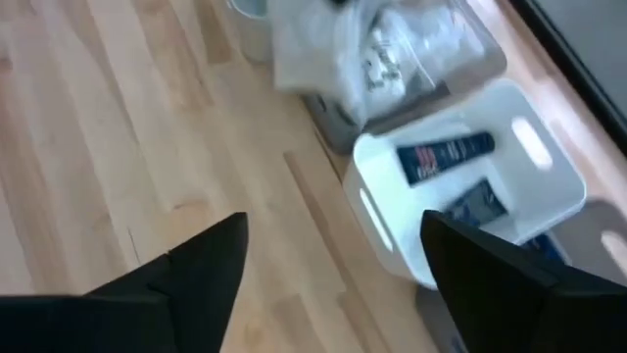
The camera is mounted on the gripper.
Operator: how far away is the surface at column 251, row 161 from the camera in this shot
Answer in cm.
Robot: 33.9
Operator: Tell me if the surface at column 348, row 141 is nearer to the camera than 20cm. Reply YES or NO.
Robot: NO
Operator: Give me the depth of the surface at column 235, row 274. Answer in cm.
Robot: 9.2
